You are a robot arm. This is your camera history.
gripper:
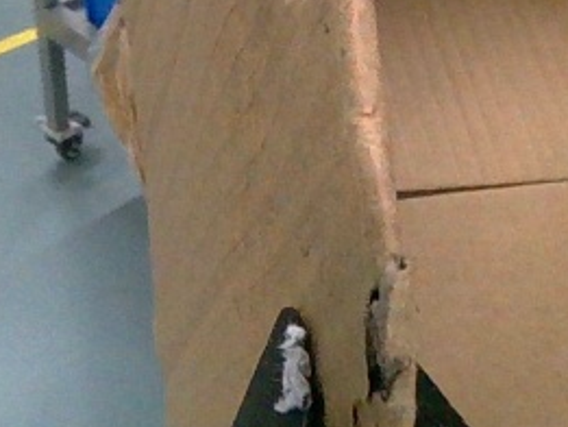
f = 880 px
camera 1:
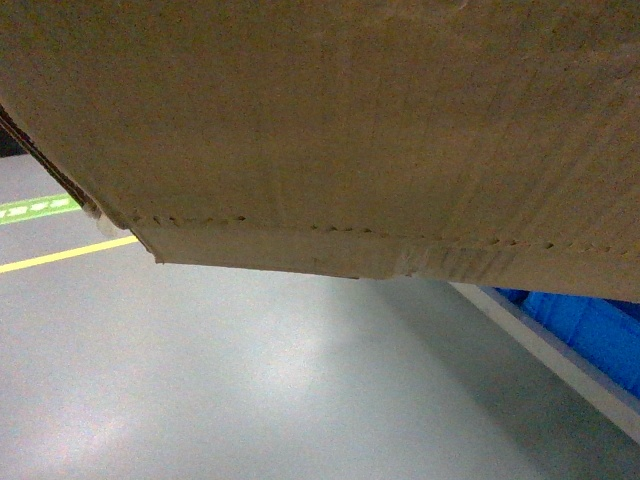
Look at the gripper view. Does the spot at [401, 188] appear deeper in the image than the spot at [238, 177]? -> Yep
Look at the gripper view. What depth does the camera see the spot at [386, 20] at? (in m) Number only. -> 0.32
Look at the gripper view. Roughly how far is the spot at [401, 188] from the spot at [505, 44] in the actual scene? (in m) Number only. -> 0.08
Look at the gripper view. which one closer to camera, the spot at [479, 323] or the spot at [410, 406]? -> spot at [410, 406]
